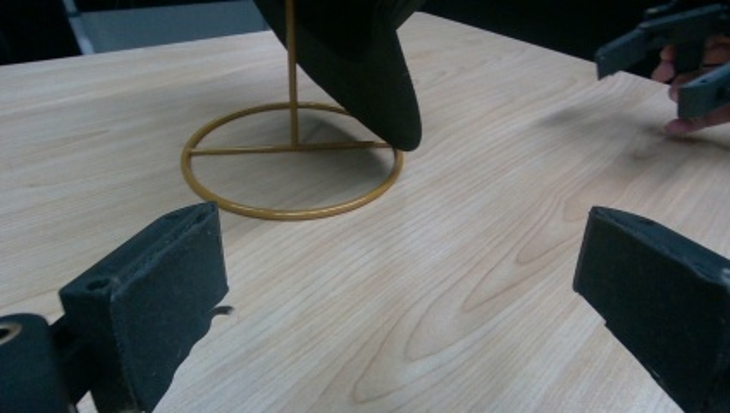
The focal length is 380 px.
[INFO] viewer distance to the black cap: 217 millimeters
